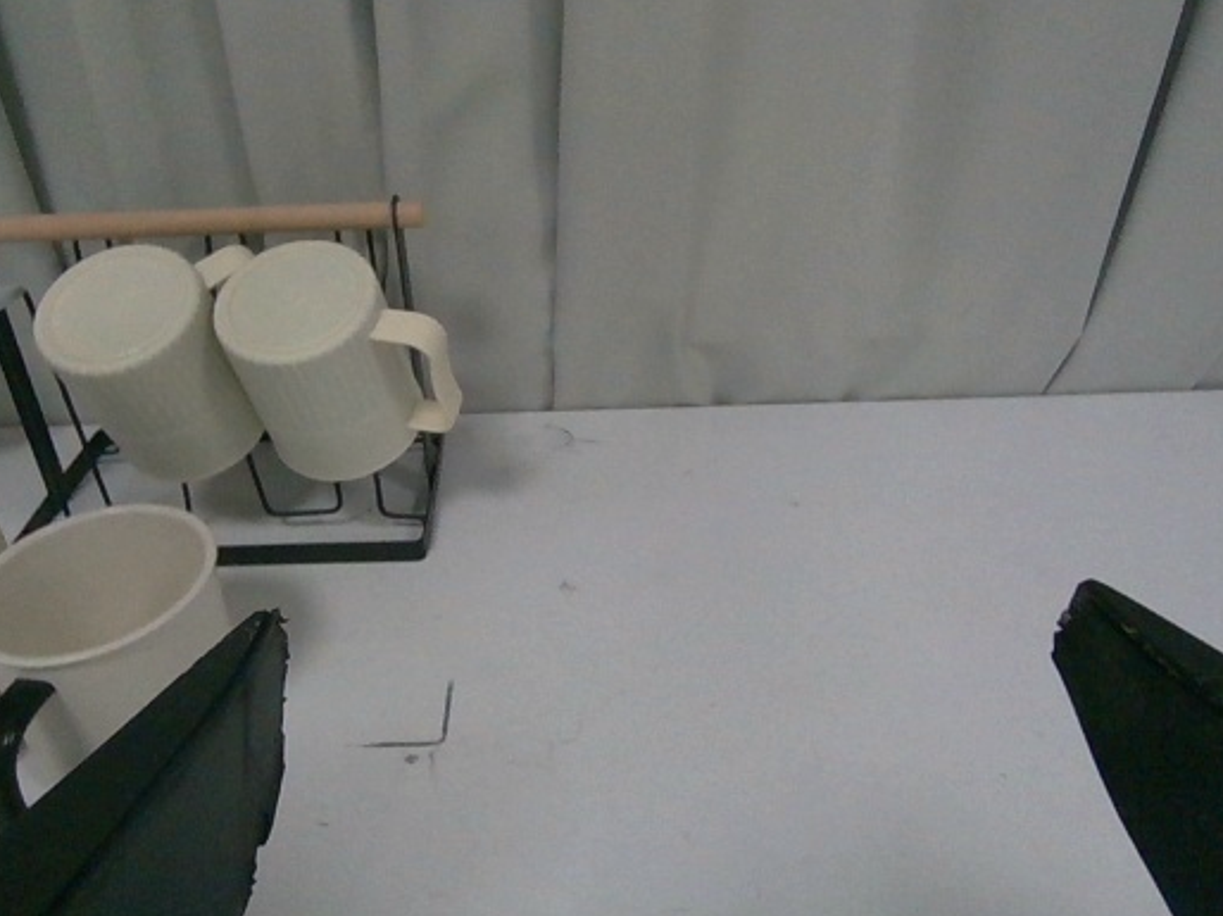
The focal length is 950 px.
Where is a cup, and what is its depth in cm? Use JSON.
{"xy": [124, 320], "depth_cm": 41.7}
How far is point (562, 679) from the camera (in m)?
0.438
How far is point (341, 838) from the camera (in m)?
0.369
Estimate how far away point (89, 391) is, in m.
0.417
